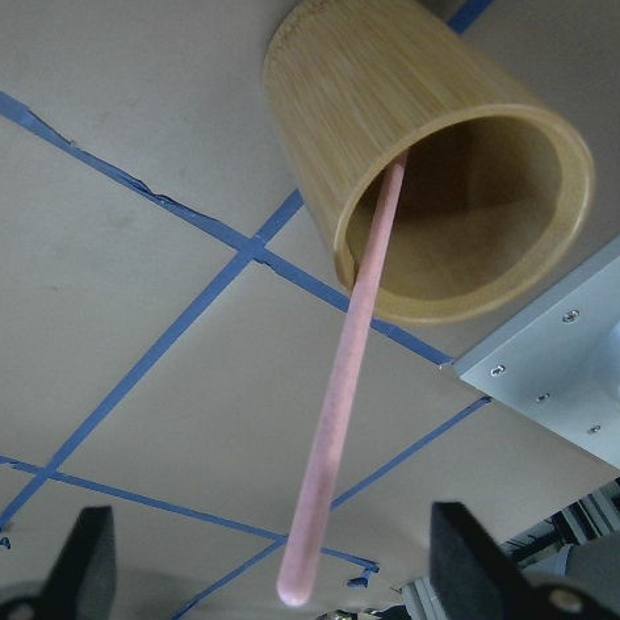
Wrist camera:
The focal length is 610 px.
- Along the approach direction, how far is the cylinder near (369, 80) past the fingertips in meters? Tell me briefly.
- 0.047 m or so.
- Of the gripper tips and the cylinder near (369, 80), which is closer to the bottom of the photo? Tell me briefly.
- The gripper tips are closer to the bottom edge than the cylinder near (369, 80).
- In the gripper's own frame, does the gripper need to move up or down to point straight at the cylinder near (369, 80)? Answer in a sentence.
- Go up.
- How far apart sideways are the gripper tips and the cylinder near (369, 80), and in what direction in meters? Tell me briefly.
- Maybe 0.034 m to the right.
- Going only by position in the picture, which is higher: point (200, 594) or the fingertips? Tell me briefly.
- In the picture, the fingertips appear higher than point (200, 594).
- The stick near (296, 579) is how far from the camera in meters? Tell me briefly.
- 0.148 m from the camera.
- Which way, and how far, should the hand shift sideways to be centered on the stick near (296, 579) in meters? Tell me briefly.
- Around 0.006 m to the right.
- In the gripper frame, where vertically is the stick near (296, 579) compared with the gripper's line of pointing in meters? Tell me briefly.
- 0.008 m down relative to the gripper axis.
